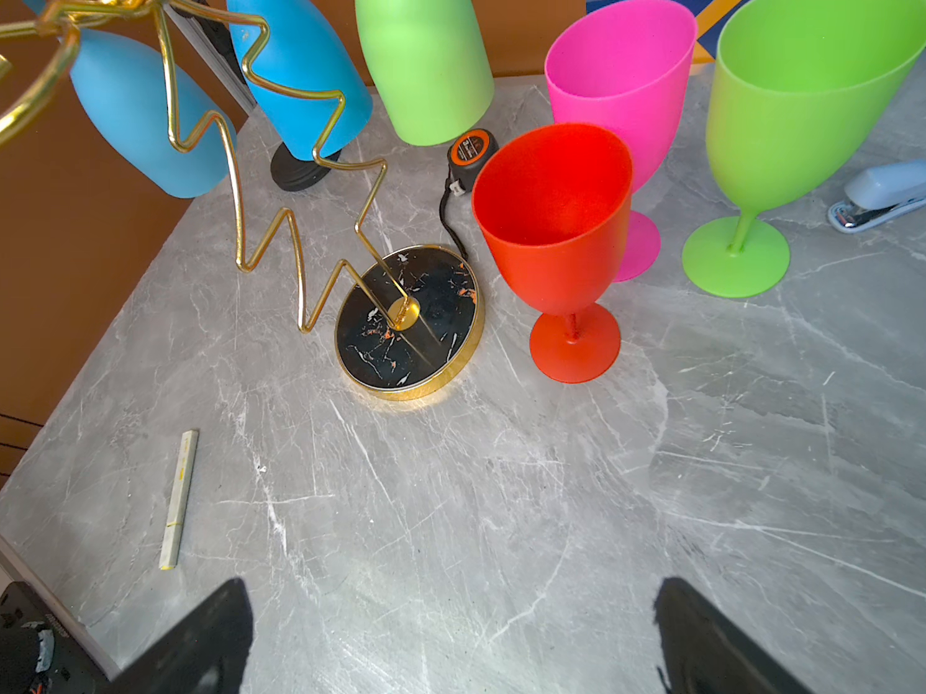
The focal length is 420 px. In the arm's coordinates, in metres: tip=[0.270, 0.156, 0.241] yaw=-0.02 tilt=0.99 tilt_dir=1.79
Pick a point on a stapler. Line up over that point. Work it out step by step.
Stapler: pixel (887, 192)
Going straight down, the gripper lands at: (568, 601)
Offset right in the picture: about 0.247 m
Offset up in the picture: about 0.236 m
Picture right, in the arm's axes = (cos(yaw), sin(yaw)) = (cos(-0.02), sin(-0.02)) = (1.000, -0.020)
Picture up, in the arm's axes = (-sin(yaw), cos(yaw)) = (0.020, 1.000)
Move = offset right * picture right + offset up * picture up = 0.247 * (1.000, -0.020) + 0.236 * (0.020, 1.000) = (0.252, 0.231) m
Goal = tip + move = (0.270, 0.156) + (0.252, 0.231) = (0.522, 0.387) m
Distance to move = sqrt(0.252^2 + 0.231^2) = 0.342 m
Already lined up (within 0.02 m)? 0.342 >= 0.02, so no
